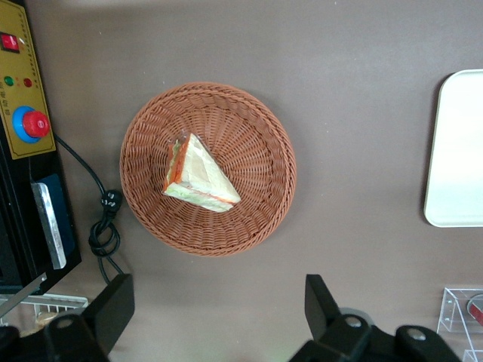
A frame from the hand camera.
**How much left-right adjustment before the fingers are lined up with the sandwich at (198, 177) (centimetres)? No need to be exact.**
Left: 5 cm

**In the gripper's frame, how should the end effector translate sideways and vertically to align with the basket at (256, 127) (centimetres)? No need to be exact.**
Right: 4 cm and up: 9 cm

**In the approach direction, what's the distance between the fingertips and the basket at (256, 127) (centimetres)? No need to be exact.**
35 cm

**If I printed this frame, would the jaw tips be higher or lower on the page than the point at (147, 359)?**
Higher

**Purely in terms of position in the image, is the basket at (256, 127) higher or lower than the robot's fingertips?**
Higher

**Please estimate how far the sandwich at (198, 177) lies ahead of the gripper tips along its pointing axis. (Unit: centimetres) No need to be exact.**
28 cm

